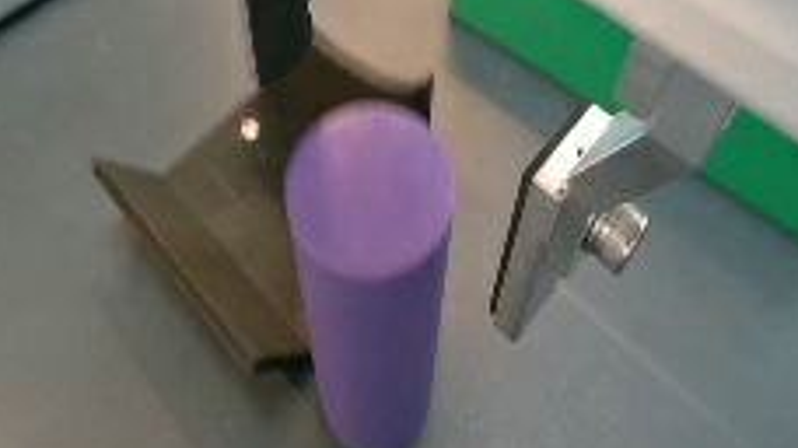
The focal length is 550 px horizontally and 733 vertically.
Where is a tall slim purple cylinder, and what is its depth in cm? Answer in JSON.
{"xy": [369, 190], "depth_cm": 15.9}
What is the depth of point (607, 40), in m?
0.283
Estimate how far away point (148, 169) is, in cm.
30.3
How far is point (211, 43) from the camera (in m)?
0.348
